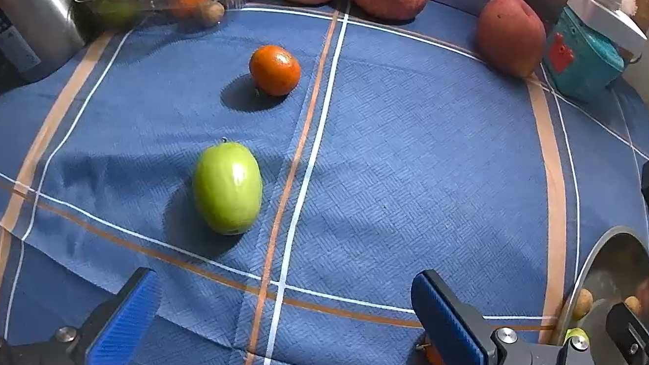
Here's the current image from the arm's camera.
What's the grasp width for the small orange? Answer in a sentence. -> The breadth of the small orange is about 0.037 m.
Is the small orange nearer to the camera than the green fruit, or the other way round? Answer in a sentence. -> Of the two, the green fruit and the small orange, the one nearest the camera is the green fruit.
What is the distance between the green fruit at pixel (227, 188) and the small orange at pixel (275, 70), measured point to point? Answer in a sentence. -> distance from the green fruit to the small orange is roughly 0.088 m
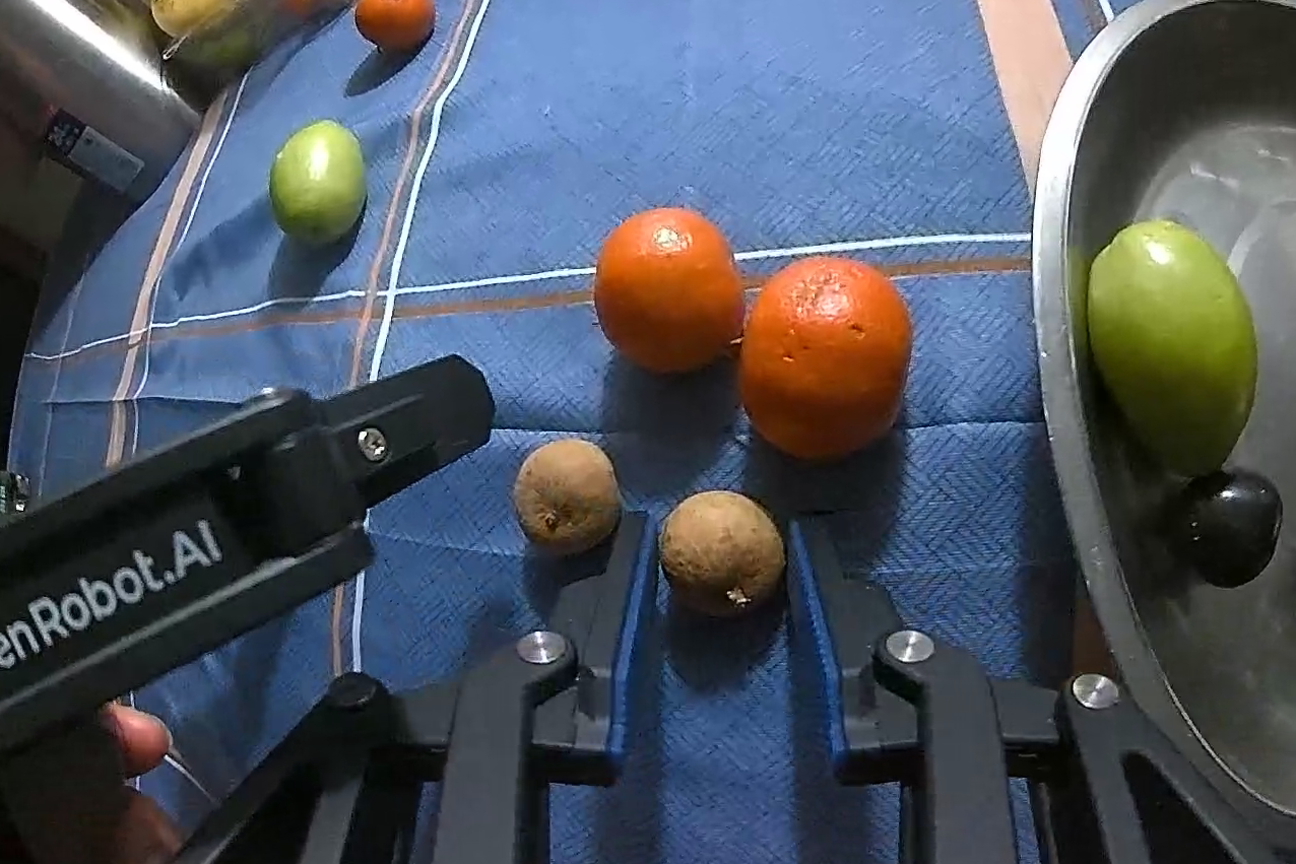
What's the grasp width for the small brown fruit at pixel (723, 551)? Answer in a sentence. -> The breadth of the small brown fruit at pixel (723, 551) is about 0.024 m.
What is the distance between the steel bowl at pixel (1053, 241) and the small brown fruit at pixel (723, 551), measured point to point? Answer in a sentence. -> distance from the steel bowl to the small brown fruit at pixel (723, 551) is roughly 0.088 m
